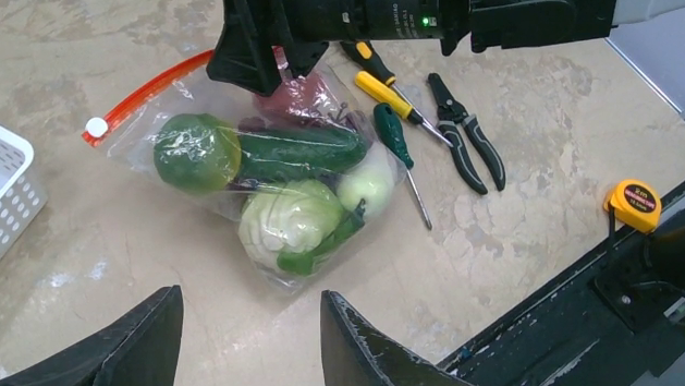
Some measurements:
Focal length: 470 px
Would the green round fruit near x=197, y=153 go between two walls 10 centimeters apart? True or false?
true
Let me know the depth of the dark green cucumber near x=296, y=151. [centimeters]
~41.1 centimeters
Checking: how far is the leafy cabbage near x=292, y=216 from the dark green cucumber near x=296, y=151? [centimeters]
~5.7 centimeters
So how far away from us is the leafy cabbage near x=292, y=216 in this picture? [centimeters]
~40.6 centimeters
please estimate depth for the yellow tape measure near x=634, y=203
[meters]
~0.558 meters
